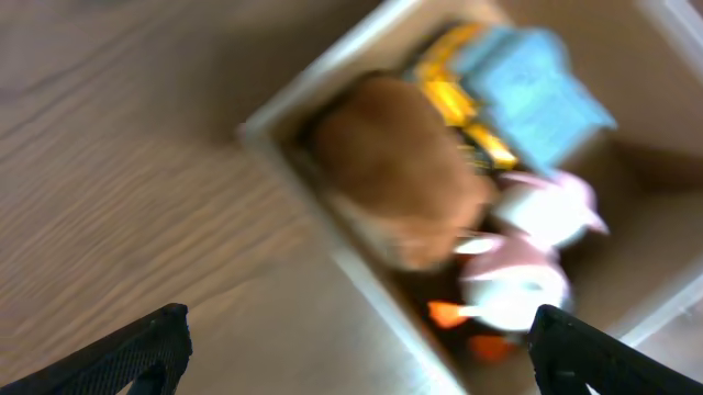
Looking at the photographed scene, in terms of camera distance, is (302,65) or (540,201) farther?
(302,65)

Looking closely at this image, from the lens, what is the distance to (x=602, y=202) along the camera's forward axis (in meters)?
0.256

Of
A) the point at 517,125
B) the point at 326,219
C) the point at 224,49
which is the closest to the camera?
the point at 326,219

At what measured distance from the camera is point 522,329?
0.192 metres

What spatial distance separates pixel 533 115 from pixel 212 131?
21.8cm

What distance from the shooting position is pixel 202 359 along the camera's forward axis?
269mm

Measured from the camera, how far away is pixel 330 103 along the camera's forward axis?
201 millimetres

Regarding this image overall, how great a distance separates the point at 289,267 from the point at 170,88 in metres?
0.164

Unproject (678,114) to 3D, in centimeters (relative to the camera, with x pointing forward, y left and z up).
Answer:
(19.0, -17.4, 4.5)

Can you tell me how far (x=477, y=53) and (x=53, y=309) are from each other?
0.352 metres

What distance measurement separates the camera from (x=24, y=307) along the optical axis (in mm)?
276

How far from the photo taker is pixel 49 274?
0.275m

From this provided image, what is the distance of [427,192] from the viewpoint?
0.597 ft

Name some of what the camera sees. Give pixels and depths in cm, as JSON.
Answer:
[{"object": "brown plush toy", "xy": [401, 181], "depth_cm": 18.1}, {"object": "pink-and-white toy", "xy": [527, 258], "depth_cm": 19.1}]

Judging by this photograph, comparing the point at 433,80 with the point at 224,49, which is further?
the point at 224,49

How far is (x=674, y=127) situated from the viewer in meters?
0.197

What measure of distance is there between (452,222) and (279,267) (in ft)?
0.447

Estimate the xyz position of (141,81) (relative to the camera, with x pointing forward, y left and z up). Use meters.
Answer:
(0.271, 0.163, 0.090)
